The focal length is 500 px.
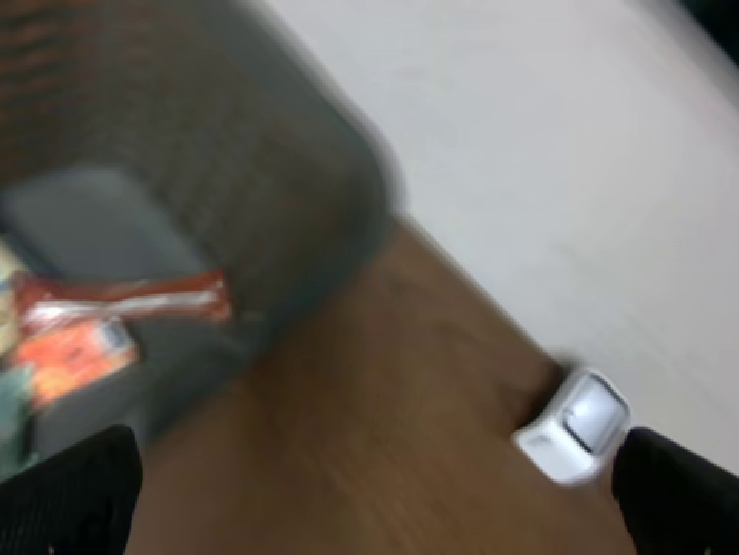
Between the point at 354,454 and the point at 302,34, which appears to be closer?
the point at 354,454

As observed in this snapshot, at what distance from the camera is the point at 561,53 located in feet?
1.590

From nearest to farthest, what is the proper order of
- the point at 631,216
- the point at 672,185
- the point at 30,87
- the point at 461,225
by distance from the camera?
the point at 30,87 → the point at 672,185 → the point at 631,216 → the point at 461,225

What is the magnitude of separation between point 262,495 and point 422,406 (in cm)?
21.1

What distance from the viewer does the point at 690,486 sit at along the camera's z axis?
0.234 ft

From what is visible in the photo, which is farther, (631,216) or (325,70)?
(325,70)

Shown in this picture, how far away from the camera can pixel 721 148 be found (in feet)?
1.505

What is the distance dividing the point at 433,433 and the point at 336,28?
49.6 centimetres

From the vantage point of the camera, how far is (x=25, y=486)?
70mm

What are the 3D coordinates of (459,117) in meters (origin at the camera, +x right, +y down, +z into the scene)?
(0.105, -0.186, 0.583)

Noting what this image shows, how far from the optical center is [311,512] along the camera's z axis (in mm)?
483

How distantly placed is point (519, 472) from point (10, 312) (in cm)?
55.7

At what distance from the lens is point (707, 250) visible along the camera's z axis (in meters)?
0.517

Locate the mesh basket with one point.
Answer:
[248, 170]

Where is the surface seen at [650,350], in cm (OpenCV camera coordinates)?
(35.5, 9.2, 62.4)

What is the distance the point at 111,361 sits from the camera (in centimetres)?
40.6

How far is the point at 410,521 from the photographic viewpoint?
524 millimetres

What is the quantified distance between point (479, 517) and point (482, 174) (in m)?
0.399

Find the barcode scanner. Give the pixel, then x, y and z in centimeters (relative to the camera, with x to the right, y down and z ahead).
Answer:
(575, 427), at (24.8, 18.1, 59.8)
